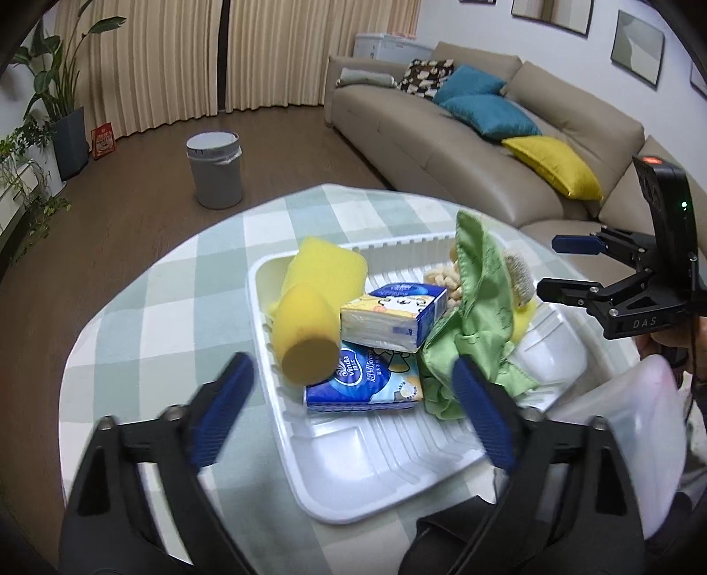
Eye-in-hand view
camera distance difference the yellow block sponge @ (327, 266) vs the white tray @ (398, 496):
0.075 meters
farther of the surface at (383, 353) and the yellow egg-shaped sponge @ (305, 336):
the surface at (383, 353)
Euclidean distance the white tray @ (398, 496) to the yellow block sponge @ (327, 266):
0.152 meters
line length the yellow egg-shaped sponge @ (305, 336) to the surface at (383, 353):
0.059 meters
